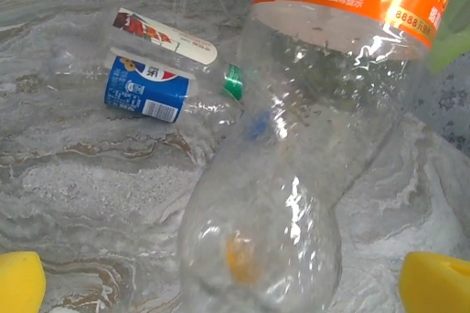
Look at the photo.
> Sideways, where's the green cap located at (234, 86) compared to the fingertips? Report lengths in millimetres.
17 millimeters right.
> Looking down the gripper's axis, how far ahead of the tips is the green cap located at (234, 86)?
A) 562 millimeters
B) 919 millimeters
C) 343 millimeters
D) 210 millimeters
C
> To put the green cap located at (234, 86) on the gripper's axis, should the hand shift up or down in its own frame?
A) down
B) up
A
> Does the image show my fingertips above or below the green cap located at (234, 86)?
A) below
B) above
A
